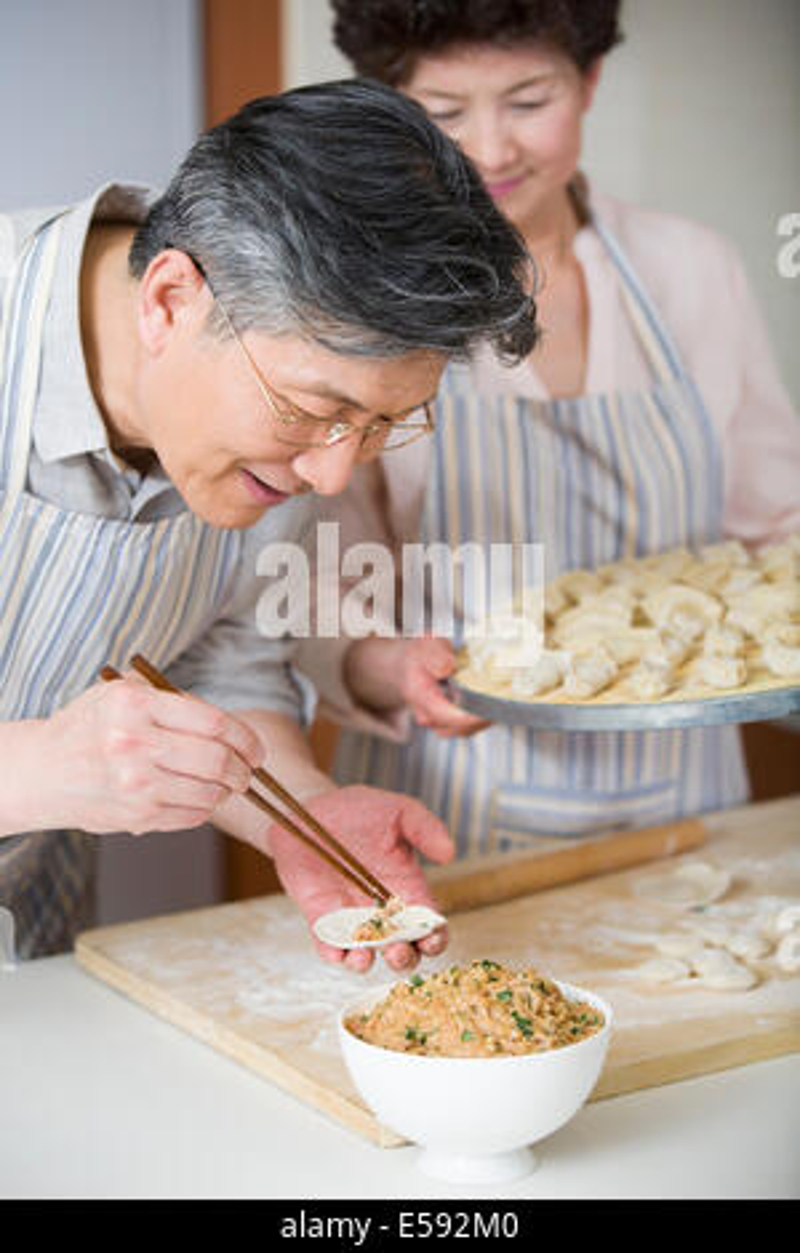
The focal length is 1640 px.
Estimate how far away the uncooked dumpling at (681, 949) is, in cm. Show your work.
Edges: (657, 944), (705, 952)
Real size ~ 4.5 cm
Size in the image = sqrt((705 - 657)**2 + (952 - 944)**2) = 49 px
Depth = focal length * real size / size in the image = 1640 * 4.5 / 49 = 150.6 cm
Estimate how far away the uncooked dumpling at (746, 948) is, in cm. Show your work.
Edges: (723, 947), (776, 947)
Real size ~ 4.9 cm
Size in the image = 776 - 723 = 53 px
Depth = focal length * real size / size in the image = 1640 * 4.9 / 53 = 151.6 cm
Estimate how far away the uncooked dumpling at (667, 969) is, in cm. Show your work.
Edges: (635, 972), (691, 970)
Real size ~ 4.9 cm
Size in the image = sqrt((691 - 635)**2 + (972 - 970)**2) = 56 px
Depth = focal length * real size / size in the image = 1640 * 4.9 / 56 = 143.5 cm
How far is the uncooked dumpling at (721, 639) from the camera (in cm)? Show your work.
Edges: (703, 640), (745, 640)
Real size ~ 4.0 cm
Size in the image = 745 - 703 = 42 px
Depth = focal length * real size / size in the image = 1640 * 4.0 / 42 = 156.2 cm
